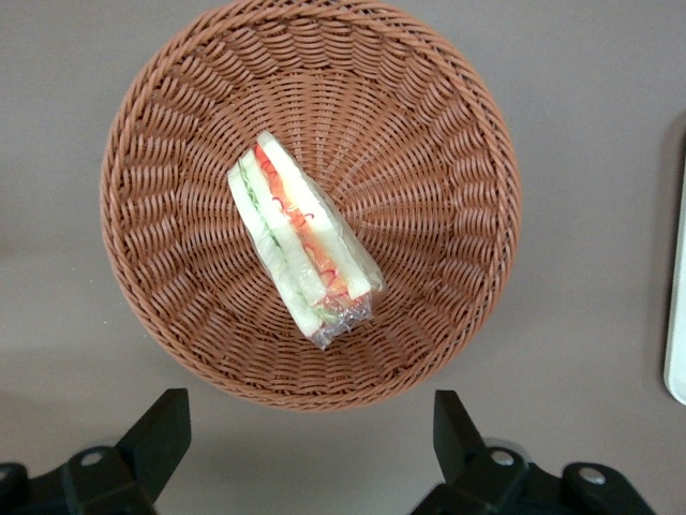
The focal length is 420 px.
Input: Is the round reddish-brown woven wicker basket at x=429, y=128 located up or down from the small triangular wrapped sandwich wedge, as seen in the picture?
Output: up
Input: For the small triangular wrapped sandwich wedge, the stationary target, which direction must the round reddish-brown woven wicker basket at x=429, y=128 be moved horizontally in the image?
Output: left
